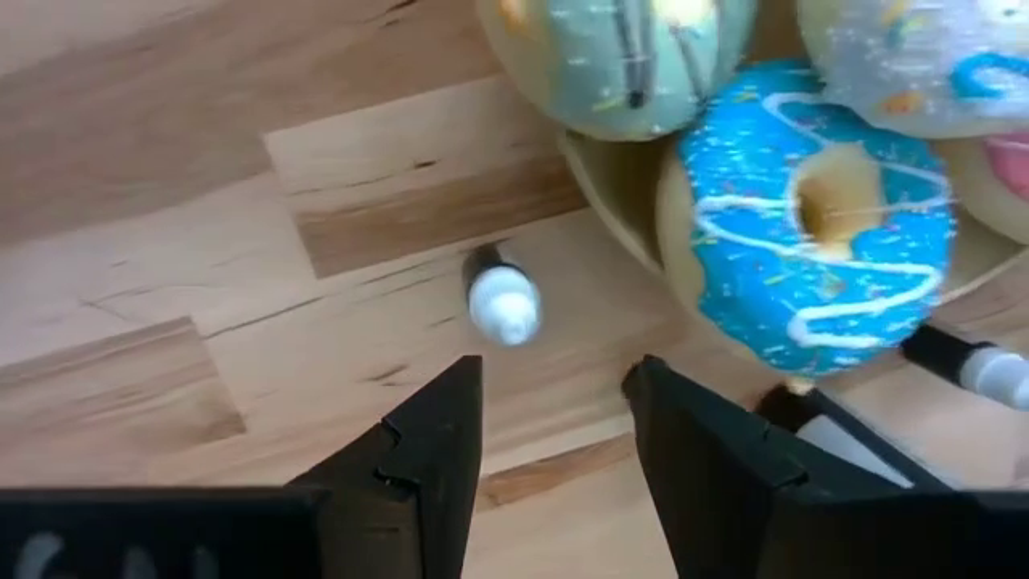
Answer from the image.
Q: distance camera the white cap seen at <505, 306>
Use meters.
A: approximately 0.126 m
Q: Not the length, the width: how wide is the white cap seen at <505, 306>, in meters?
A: approximately 0.018 m
